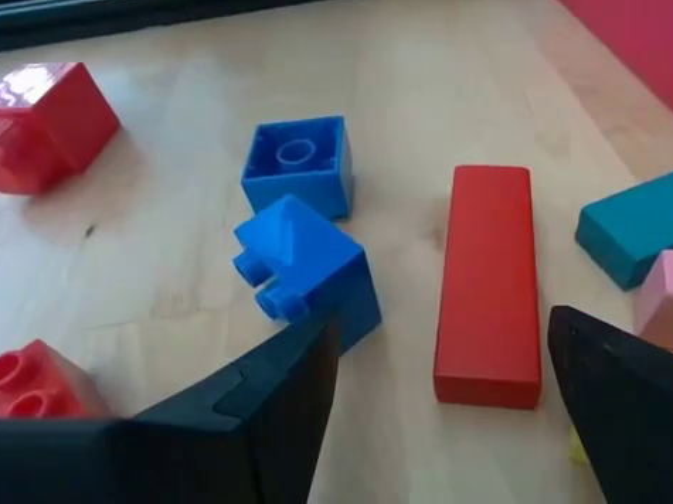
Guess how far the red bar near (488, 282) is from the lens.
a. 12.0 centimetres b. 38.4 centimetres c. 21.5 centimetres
a. 12.0 centimetres

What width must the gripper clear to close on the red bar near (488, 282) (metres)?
0.024 metres

